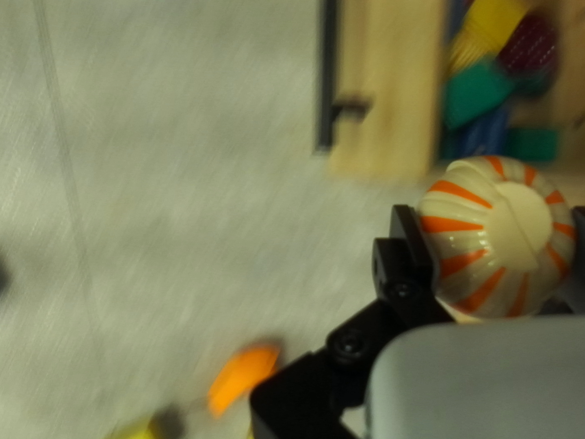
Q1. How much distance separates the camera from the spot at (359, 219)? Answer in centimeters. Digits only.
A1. 36.0

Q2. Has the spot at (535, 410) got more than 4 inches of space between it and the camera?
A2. No.

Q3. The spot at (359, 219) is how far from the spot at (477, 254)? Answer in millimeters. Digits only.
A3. 234

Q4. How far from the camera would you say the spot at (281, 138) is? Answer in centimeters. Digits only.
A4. 33.4

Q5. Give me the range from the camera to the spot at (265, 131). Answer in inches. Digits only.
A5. 13.0

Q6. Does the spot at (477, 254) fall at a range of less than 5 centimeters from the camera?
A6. No.

